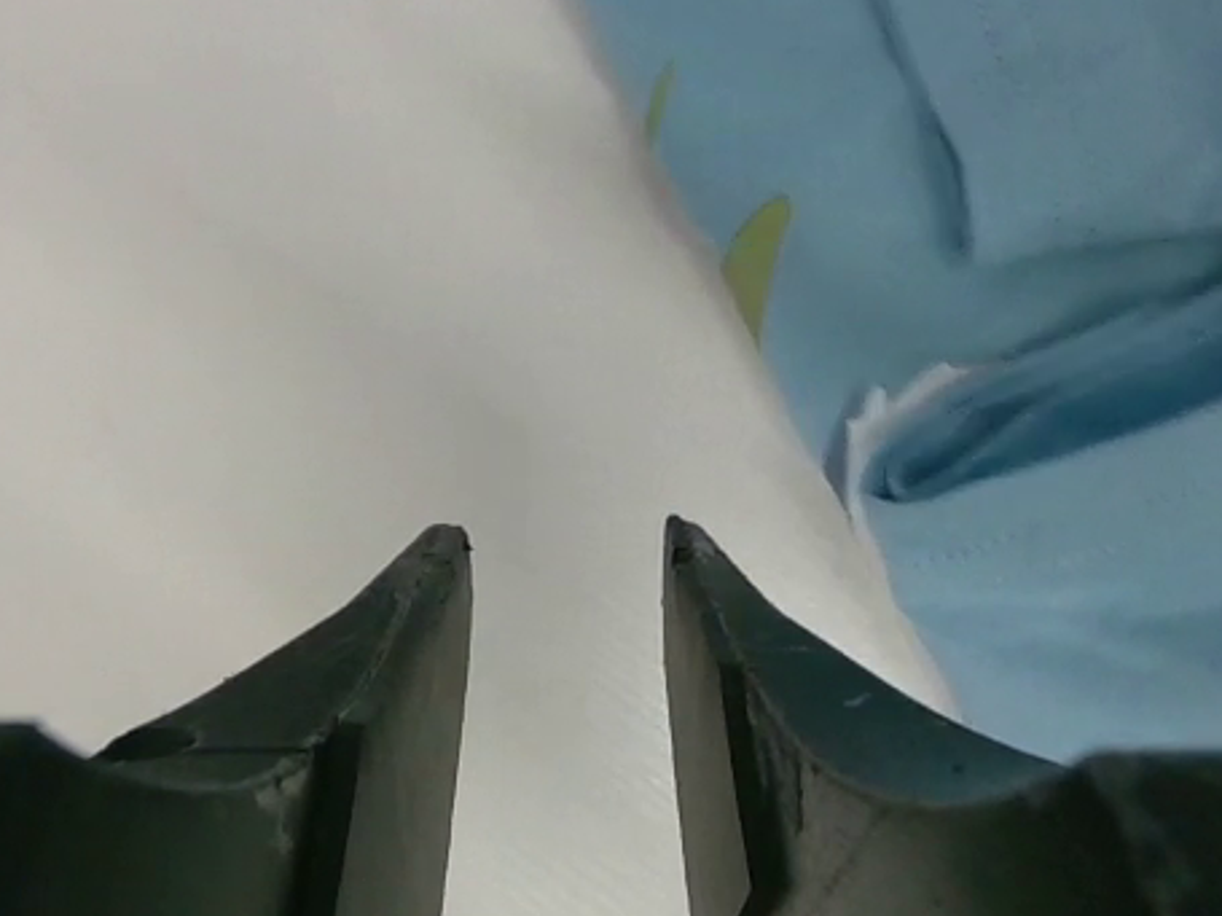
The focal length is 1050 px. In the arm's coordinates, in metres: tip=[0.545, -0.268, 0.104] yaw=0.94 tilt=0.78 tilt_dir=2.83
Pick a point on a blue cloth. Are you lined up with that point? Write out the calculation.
Blue cloth: pixel (1046, 30)
Spot straight below the gripper: (670, 464)
Offset right in the picture ≈ 0.066 m
Offset up in the picture ≈ 0.081 m
Picture right, in the arm's axes = (cos(yaw), sin(yaw)) = (cos(0.94), sin(0.94)) = (0.590, 0.808)
Picture up, in the arm's axes = (-sin(yaw), cos(yaw)) = (-0.808, 0.590)
Move = offset right * picture right + offset up * picture up = 0.066 * (0.590, 0.808) + 0.081 * (-0.808, 0.590) = (-0.027, 0.101) m
New position = tip + move = (0.545, -0.268) + (-0.027, 0.101) = (0.518, -0.167) m
Length of the move = sqrt((-0.027)^2 + 0.101^2) = 0.105 m
Lined up (within 0.02 m)? 0.105 >= 0.02, so no
